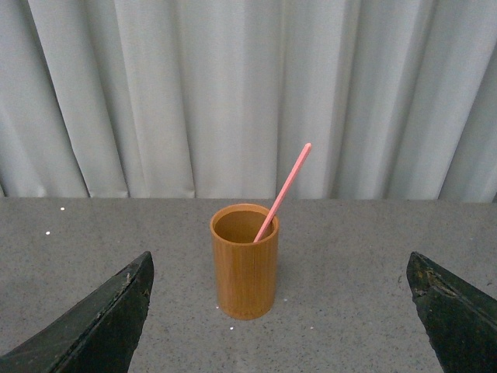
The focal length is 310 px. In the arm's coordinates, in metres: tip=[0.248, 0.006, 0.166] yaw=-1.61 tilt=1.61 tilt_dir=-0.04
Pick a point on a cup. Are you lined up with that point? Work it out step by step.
Cup: pixel (244, 263)
Spot straight below the gripper: below the picture
Offset right in the picture ≈ -0.019 m
Offset up in the picture ≈ 0.192 m
Picture right, in the arm's axes = (cos(yaw), sin(yaw)) = (cos(-1.61), sin(-1.61)) = (-0.039, -0.999)
Picture up, in the arm's axes = (-sin(yaw), cos(yaw)) = (0.999, -0.039)
Move = offset right × picture right + offset up × picture up = -0.019 × (-0.039, -0.999) + 0.192 × (0.999, -0.039) = (0.193, 0.011) m
Target = tip + move = (0.248, 0.006) + (0.193, 0.011) = (0.441, 0.017) m
Length of the move = √(0.193² + 0.011²) = 0.193 m
Lined up (within 0.02 m)? 0.193 ≥ 0.02, so no
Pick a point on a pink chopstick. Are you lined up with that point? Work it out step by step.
Pink chopstick: pixel (304, 153)
Spot straight below the gripper: below the picture
Offset right in the picture ≈ 0.055 m
Offset up in the picture ≈ 0.259 m
Picture right, in the arm's axes = (cos(yaw), sin(yaw)) = (cos(-1.61), sin(-1.61)) = (-0.039, -0.999)
Picture up, in the arm's axes = (-sin(yaw), cos(yaw)) = (0.999, -0.039)
Move = offset right × picture right + offset up × picture up = 0.055 × (-0.039, -0.999) + 0.259 × (0.999, -0.039) = (0.257, -0.065) m
Target = tip + move = (0.248, 0.006) + (0.257, -0.065) = (0.505, -0.059) m
Length of the move = √(0.257² + (-0.065)²) = 0.265 m
Lined up (within 0.02 m)? 0.265 ≥ 0.02, so no
